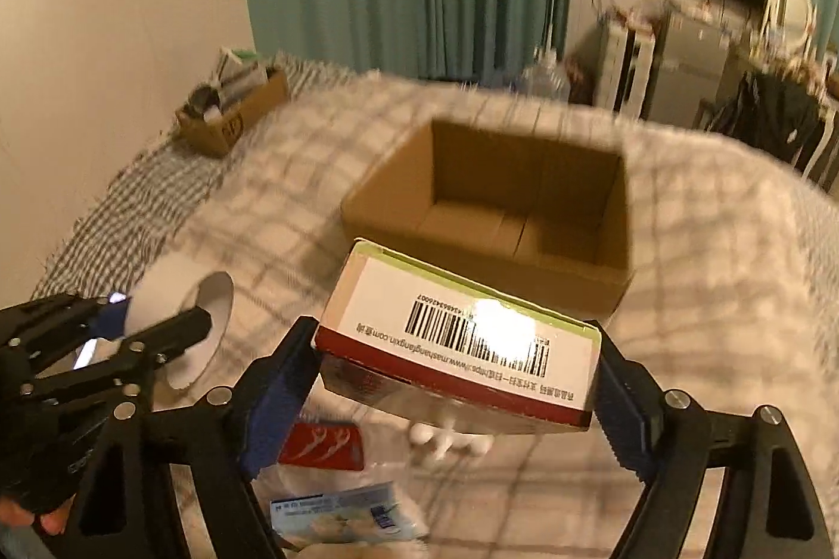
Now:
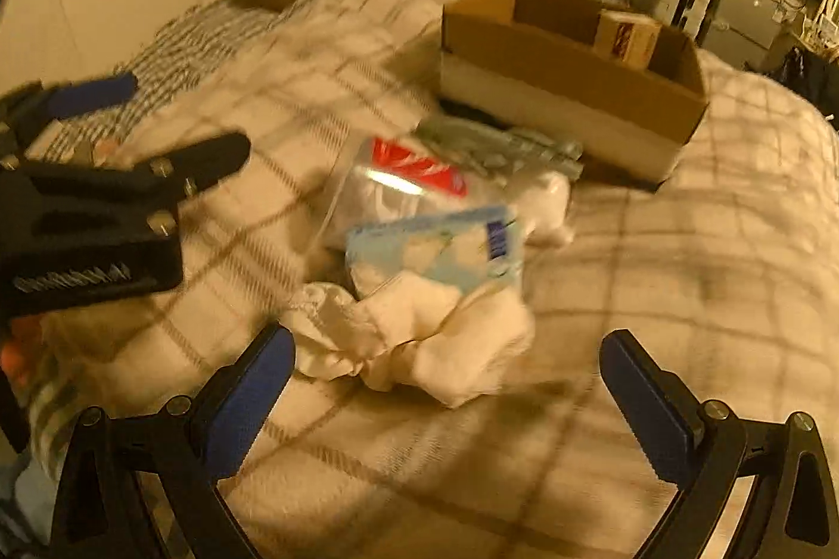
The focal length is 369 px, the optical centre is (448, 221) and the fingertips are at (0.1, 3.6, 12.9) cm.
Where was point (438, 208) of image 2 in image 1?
[339, 484]
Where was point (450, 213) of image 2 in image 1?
[348, 491]
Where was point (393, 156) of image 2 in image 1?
[295, 449]
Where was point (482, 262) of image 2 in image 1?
[377, 530]
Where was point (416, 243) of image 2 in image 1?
[321, 524]
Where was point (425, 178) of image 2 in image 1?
[325, 461]
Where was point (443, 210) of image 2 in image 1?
[343, 486]
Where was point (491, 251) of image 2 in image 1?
[381, 525]
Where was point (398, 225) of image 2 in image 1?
[307, 504]
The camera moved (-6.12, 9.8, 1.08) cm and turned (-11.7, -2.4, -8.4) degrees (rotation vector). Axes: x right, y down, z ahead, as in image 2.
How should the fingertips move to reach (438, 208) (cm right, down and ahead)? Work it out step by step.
Match in image 1: (339, 484)
Lens distortion: too large to triangulate
Depth by eye ≈ 16.4 cm
Right of the camera = (x − centre x) × depth / focal length = (438 − 448) × 16.4 / 369 = -0.4 cm
Down from the camera = (y − centre y) × depth / focal length = (208 − 221) × 16.4 / 369 = -0.6 cm
From the fingertips = (right, down, depth) − fingertips = (-0.4, -0.6, 16.4) − (0.1, 3.6, 12.9) = (-0.5, -4.2, 3.5) cm
Between the fingers? no
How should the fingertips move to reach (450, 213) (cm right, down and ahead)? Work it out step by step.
Match in image 1: (348, 491)
Lens distortion: too large to triangulate
Depth by eye ≈ 15.6 cm
Right of the camera = (x − centre x) × depth / focal length = (450 − 448) × 15.6 / 369 = 0.1 cm
Down from the camera = (y − centre y) × depth / focal length = (213 − 221) × 15.6 / 369 = -0.3 cm
From the fingertips = (right, down, depth) − fingertips = (0.1, -0.3, 15.6) − (0.1, 3.6, 12.9) = (0.0, -3.9, 2.7) cm
Between the fingers? no
